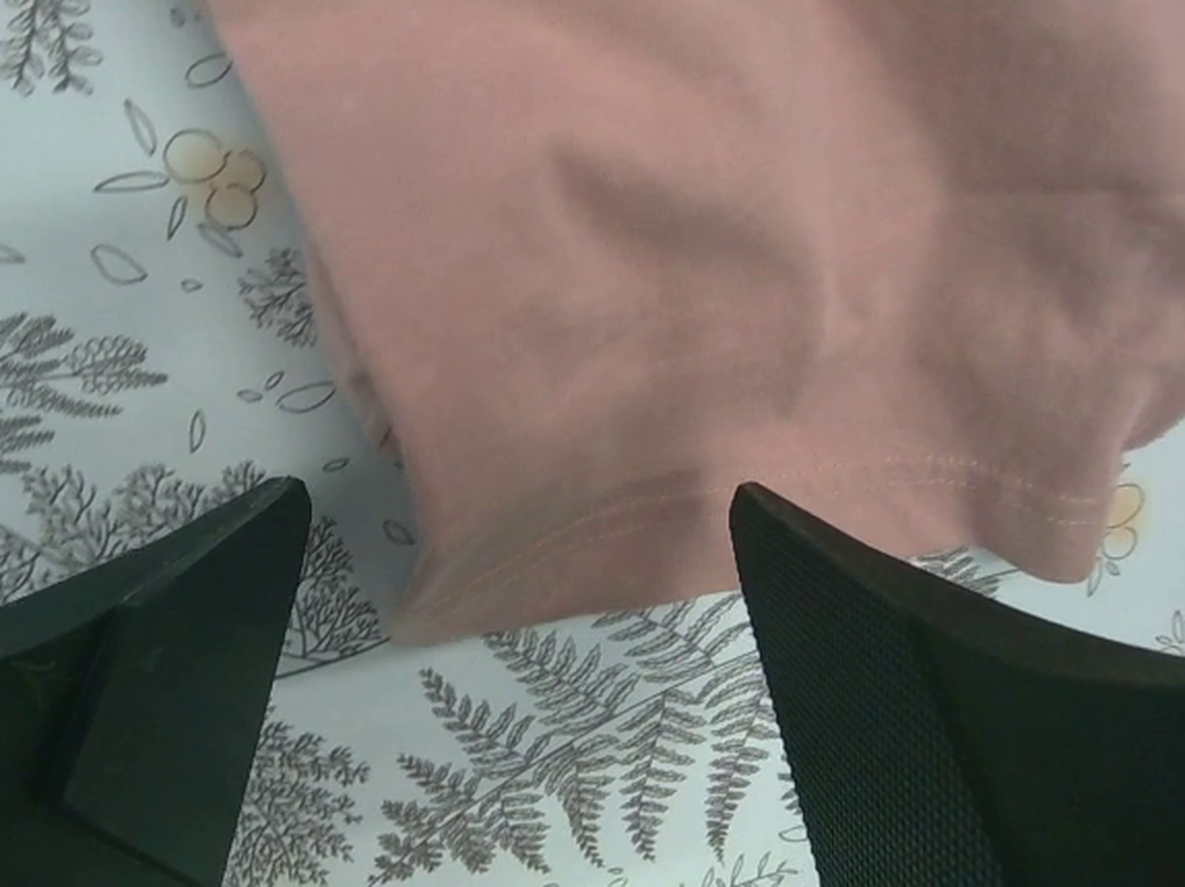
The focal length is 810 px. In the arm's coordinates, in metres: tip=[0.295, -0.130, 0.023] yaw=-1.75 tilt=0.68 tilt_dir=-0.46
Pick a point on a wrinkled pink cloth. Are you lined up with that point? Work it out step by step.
Wrinkled pink cloth: at (694, 194)
Spot straight below the gripper: (513, 497)
Offset right in the image ≈ 0.021 m
Offset up in the image ≈ 0.054 m
Image right, in the arm's axes = (cos(yaw), sin(yaw)) = (cos(-1.75), sin(-1.75)) = (-0.178, -0.984)
Image up, in the arm's axes = (-sin(yaw), cos(yaw)) = (0.984, -0.178)
Move = offset right * image right + offset up * image up = 0.021 * (-0.178, -0.984) + 0.054 * (0.984, -0.178) = (0.049, -0.030) m
New position = tip + move = (0.295, -0.130) + (0.049, -0.030) = (0.344, -0.160) m
Distance to move = sqrt(0.049^2 + (-0.030)^2) = 0.057 m
Lined up (within 0.02 m)? 0.057 >= 0.02, so no
